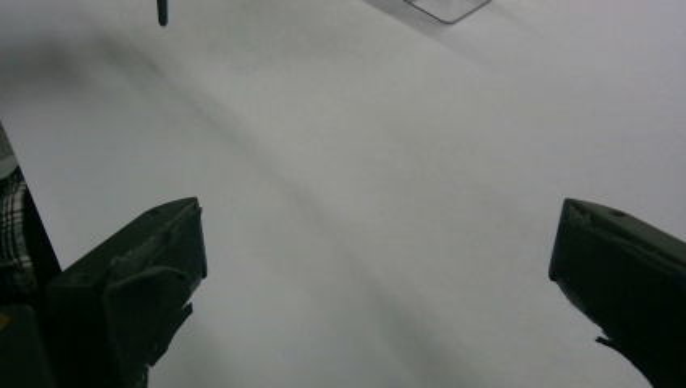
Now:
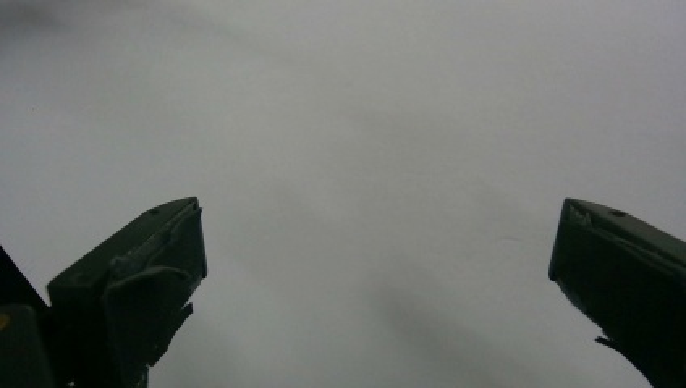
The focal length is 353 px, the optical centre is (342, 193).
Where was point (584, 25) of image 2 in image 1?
out of view
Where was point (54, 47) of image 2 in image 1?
[161, 83]
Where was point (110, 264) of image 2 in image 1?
on the gripper
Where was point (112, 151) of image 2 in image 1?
[209, 226]
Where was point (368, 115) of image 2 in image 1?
[503, 246]
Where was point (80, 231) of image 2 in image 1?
hidden
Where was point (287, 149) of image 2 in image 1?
[406, 271]
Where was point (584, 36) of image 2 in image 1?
out of view
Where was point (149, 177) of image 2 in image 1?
[247, 271]
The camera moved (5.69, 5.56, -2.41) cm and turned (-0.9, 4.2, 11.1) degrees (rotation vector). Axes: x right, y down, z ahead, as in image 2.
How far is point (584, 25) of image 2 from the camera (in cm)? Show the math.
Same point in image 1: out of view, so can't triangulate
Depth by eye ≈ 23.4 cm
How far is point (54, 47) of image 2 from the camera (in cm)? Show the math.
Same point in image 1: (161, 83)
Lens distortion: small
Without the rotation = (161, 83) rotated by (0.9, -4.2, -11.1) degrees = (107, 113)
Parallax in y = 113 - 47 = 66 px
Pixels from centre = 113 - 193 = -80 px
Depth = (focal length · move down - pixels from centre · move ahead) / parallax = (353 · 5.56 - (-80) · (-2.41)) / 66 = (1962.68 - 192.8) / 66 = 1769.88 / 66 = 26.8 cm
